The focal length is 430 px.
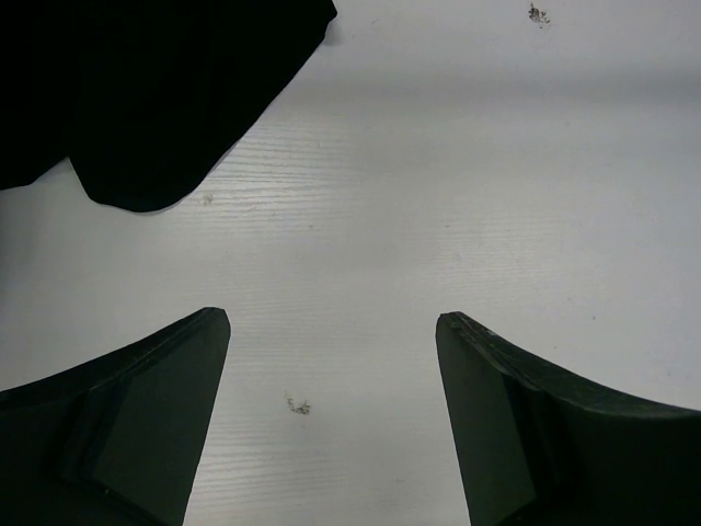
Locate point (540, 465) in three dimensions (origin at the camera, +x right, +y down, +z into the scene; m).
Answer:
(0.033, 0.033, 0.072)

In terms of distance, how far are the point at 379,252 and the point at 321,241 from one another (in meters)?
0.043

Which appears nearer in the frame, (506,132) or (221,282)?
(221,282)

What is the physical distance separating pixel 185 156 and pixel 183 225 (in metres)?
0.047

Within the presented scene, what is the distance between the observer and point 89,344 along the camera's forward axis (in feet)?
0.947

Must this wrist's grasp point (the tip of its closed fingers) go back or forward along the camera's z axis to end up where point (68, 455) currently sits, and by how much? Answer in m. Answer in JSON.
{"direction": "back", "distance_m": 0.083}

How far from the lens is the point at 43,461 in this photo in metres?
0.061

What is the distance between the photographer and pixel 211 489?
293 mm

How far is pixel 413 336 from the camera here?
0.315m

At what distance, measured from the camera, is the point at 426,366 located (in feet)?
1.033

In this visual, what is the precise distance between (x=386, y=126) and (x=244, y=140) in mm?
105

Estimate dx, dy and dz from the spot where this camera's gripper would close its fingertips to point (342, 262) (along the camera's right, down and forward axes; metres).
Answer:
(0.003, -0.022, 0.162)

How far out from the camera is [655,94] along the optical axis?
349 millimetres

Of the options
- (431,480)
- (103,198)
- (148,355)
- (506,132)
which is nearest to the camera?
(148,355)

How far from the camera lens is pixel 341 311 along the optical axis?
0.310 metres

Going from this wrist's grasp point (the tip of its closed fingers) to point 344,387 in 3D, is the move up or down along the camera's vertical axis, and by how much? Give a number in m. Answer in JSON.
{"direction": "down", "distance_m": 0.067}

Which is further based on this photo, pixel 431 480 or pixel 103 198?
pixel 431 480

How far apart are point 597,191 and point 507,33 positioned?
144 millimetres

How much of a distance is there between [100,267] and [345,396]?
193 millimetres

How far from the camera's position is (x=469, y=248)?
324mm

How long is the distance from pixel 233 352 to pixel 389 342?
11.1cm

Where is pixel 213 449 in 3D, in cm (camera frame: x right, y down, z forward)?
(-9.2, 12.5, 29.5)

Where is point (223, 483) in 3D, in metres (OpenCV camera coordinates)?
(-0.085, 0.148, 0.294)

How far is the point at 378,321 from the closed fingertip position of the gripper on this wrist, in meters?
0.167

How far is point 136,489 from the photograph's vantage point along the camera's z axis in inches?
3.46

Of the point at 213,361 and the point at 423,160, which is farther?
the point at 423,160

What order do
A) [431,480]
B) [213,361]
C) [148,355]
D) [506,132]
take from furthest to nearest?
[506,132]
[431,480]
[213,361]
[148,355]
